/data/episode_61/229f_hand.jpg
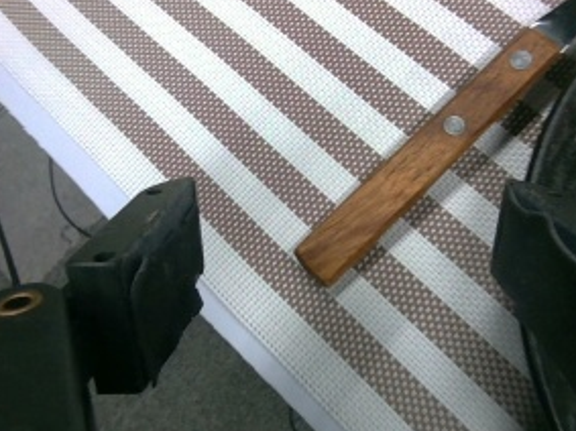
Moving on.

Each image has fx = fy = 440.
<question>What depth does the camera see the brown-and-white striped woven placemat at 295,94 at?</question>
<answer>6.1 inches.</answer>
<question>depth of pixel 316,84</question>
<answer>6.1 inches.</answer>
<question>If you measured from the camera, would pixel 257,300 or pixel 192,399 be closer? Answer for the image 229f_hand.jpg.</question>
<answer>Pixel 257,300.</answer>
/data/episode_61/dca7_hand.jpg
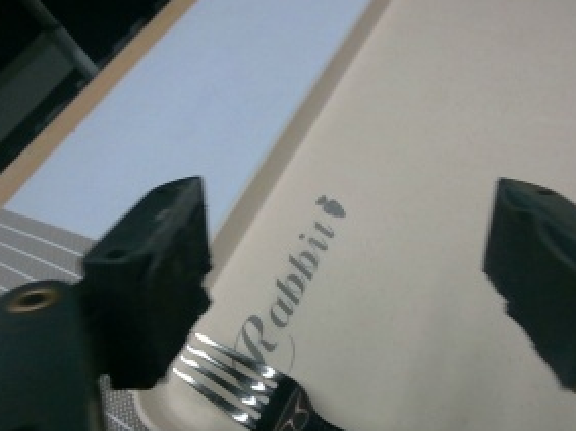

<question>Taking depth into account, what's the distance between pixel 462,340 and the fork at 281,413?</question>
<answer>2.9 inches.</answer>
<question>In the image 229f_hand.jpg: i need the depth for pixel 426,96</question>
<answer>5.8 inches.</answer>
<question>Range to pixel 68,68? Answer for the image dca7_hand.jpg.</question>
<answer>69.7 inches.</answer>
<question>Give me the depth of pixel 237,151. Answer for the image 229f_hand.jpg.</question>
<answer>6.1 inches.</answer>
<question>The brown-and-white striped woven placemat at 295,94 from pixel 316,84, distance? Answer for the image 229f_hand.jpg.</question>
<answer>0.3 inches.</answer>
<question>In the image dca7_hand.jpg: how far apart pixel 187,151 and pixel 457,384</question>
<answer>9.1 inches.</answer>
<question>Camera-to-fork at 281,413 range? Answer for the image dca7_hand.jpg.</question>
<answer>6.5 inches.</answer>
